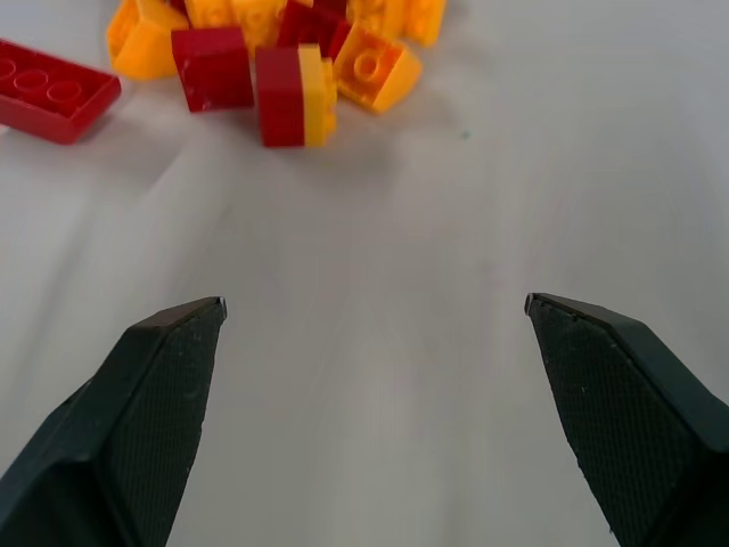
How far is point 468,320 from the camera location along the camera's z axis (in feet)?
0.570

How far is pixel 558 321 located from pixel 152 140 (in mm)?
197

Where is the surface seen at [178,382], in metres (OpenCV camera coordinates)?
(-0.030, 0.019, 0.076)

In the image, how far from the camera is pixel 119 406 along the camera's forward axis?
0.060m

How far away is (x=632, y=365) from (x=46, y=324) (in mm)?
185

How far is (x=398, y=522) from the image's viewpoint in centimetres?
13.9

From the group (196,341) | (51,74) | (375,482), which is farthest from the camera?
(51,74)

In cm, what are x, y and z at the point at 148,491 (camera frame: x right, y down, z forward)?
(-3.0, 3.2, 6.4)

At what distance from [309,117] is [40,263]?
0.125 meters

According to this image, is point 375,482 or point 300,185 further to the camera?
point 300,185

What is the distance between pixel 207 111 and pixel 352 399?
6.04 inches

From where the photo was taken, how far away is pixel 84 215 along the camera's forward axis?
0.623 ft

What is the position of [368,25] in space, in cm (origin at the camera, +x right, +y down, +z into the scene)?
(0.6, -13.2, 23.7)

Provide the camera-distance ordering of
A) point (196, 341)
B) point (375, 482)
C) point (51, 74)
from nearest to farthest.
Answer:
point (196, 341), point (375, 482), point (51, 74)

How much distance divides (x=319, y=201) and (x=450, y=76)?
113mm

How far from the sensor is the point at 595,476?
0.076 metres

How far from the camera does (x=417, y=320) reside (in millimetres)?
173

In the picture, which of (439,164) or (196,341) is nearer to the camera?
(196,341)

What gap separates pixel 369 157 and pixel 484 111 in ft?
0.234

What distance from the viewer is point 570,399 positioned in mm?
85

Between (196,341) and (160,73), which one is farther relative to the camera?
(160,73)

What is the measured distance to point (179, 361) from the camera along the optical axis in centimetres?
7.7

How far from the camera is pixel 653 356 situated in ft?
0.226
